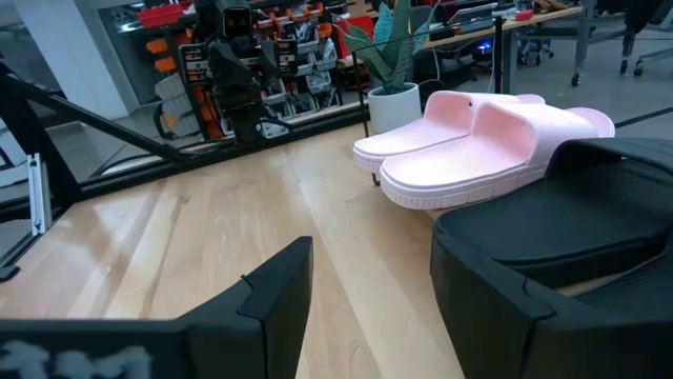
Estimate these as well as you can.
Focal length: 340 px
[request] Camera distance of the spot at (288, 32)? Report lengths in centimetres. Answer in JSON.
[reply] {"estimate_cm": 206.8}
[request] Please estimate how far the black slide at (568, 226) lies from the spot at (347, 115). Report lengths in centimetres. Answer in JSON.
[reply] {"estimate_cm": 58.3}
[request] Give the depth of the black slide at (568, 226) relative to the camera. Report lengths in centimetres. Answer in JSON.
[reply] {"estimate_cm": 22.2}
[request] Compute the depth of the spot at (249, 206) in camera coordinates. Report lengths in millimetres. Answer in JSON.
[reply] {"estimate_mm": 497}
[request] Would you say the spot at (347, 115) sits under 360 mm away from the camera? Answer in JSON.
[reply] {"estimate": false}
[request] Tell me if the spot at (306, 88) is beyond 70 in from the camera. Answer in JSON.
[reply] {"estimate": true}
